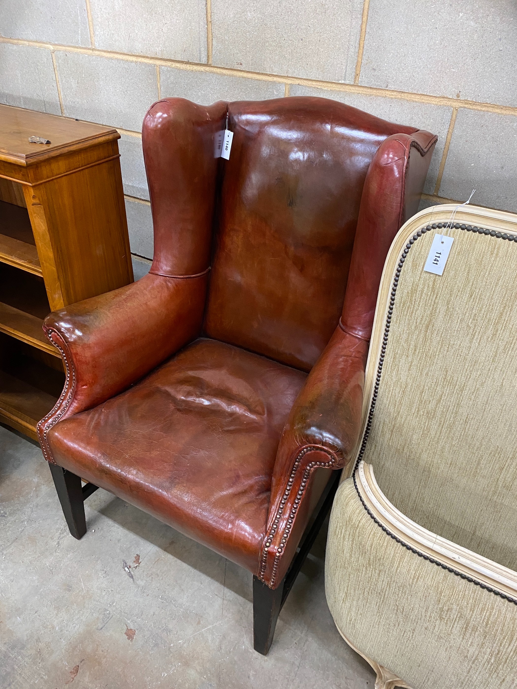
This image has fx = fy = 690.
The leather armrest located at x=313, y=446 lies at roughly 1.3 m from the camera.
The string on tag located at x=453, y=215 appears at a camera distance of 1.3 m.
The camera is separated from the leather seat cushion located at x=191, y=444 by 1.5 m.
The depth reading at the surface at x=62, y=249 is 1.7 m.
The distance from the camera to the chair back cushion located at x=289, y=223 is 1.7 m.
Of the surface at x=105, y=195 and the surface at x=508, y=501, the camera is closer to the surface at x=508, y=501.
